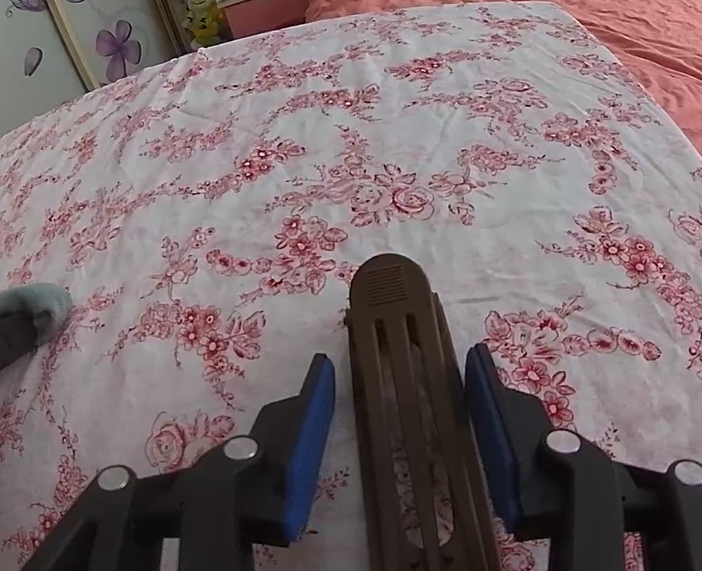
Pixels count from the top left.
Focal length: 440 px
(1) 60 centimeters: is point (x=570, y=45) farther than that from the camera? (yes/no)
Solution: no
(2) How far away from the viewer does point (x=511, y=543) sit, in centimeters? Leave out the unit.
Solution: 9.4
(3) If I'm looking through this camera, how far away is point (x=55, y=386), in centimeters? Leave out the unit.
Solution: 15.4
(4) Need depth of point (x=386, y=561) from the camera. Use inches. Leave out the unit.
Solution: 3.4
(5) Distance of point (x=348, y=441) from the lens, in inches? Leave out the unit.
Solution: 4.8
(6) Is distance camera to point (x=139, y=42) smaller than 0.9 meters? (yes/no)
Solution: no
